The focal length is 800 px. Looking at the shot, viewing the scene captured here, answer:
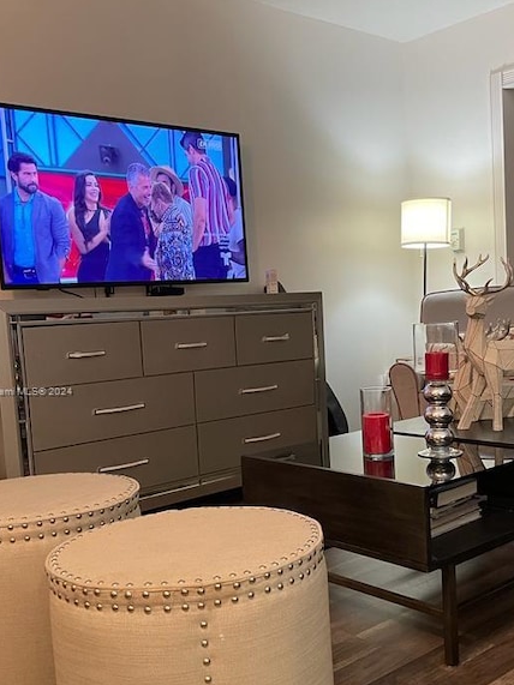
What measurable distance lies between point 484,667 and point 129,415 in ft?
5.92

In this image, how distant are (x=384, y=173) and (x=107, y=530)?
4047mm

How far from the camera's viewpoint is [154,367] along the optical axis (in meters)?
3.31

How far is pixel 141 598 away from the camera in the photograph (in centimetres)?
114

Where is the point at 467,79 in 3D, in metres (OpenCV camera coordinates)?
(1.26, -1.56, 4.83)

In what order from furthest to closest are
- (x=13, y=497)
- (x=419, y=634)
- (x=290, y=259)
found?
(x=290, y=259)
(x=419, y=634)
(x=13, y=497)

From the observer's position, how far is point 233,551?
124 centimetres

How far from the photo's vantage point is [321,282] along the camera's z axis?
15.4 feet

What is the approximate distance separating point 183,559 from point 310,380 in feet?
8.82

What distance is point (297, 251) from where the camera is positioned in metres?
4.57

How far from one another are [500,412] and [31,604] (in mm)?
1520

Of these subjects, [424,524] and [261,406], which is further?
[261,406]

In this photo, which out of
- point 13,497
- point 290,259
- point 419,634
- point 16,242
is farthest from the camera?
point 290,259

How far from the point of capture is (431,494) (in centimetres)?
190

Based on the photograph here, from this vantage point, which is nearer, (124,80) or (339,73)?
(124,80)

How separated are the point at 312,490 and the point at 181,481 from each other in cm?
132

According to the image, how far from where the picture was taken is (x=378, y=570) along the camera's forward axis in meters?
2.55

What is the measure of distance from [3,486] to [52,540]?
1.07 feet

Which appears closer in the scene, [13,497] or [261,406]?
[13,497]

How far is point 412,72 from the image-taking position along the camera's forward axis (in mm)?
5157

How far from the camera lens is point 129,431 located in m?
3.23

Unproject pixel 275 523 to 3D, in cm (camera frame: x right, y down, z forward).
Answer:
(3, 31, 137)

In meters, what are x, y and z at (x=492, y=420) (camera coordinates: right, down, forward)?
(0.76, 0.25, 2.54)
